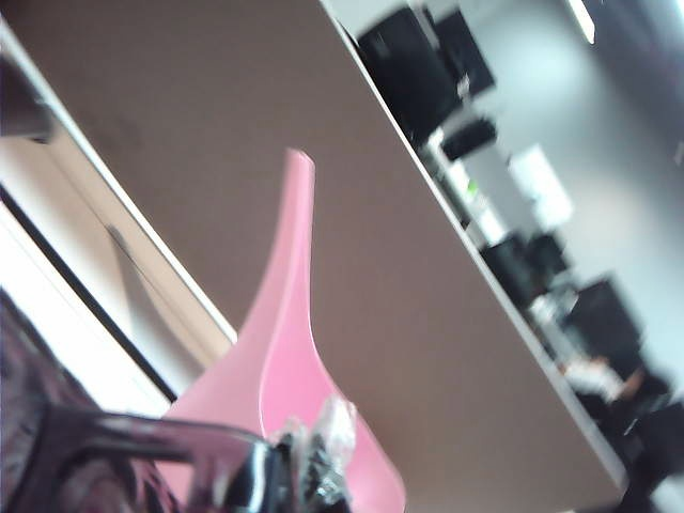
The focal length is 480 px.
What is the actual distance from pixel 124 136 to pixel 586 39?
426.3 centimetres

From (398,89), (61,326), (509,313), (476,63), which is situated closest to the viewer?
(61,326)

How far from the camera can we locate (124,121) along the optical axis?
564 mm

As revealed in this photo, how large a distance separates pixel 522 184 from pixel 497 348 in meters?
3.68

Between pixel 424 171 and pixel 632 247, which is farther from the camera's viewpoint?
pixel 632 247

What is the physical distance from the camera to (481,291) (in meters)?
0.53

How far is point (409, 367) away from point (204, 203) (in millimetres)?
316

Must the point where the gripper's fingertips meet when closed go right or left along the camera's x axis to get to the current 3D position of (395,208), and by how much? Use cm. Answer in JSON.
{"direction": "right", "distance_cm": 6.0}

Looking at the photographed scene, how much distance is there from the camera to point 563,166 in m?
4.05

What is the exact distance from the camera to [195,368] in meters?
0.57

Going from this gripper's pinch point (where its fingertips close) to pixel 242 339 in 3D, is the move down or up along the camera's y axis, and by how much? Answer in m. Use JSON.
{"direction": "down", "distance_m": 0.033}

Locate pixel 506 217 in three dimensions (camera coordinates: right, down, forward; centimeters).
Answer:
(128.8, -30.6, 397.2)

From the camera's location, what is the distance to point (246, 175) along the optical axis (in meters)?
0.55

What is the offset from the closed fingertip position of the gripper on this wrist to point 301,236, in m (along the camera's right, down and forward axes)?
(-0.028, -0.052, 0.290)

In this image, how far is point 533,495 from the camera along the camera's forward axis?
0.61m

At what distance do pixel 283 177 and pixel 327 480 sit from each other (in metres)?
0.48

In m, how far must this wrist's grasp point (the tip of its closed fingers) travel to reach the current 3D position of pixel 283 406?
0.36

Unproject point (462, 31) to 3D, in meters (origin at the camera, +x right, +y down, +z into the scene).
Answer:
(0.874, -1.712, 3.743)

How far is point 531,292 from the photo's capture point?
9.642ft

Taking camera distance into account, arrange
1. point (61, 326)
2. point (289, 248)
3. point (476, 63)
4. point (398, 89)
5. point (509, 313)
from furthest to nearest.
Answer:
point (476, 63), point (398, 89), point (509, 313), point (61, 326), point (289, 248)

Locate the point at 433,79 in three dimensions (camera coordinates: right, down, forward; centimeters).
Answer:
(25.4, -52.4, 145.6)

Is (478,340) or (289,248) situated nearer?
(289,248)

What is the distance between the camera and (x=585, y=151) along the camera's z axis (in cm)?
401.4

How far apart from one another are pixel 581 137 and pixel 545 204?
0.65 m

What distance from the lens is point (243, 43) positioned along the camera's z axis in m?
0.49

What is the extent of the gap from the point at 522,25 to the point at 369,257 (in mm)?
4087

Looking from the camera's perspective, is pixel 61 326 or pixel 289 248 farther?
pixel 61 326
